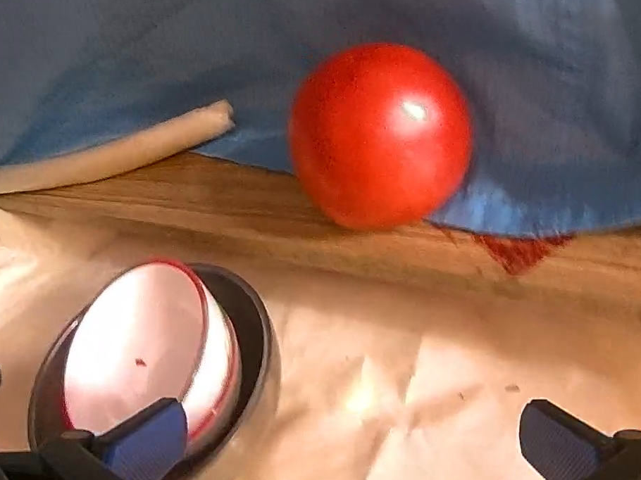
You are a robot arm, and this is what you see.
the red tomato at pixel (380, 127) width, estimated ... 0.068 meters
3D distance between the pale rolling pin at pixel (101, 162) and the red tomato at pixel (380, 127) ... 0.204 meters
